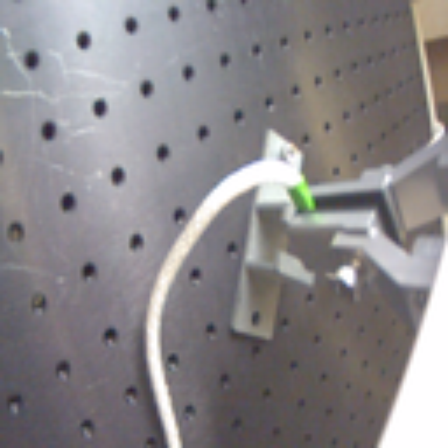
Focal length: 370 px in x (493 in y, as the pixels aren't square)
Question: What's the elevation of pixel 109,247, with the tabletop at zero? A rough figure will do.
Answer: 0 millimetres.

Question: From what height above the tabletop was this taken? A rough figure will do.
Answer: 161 millimetres.

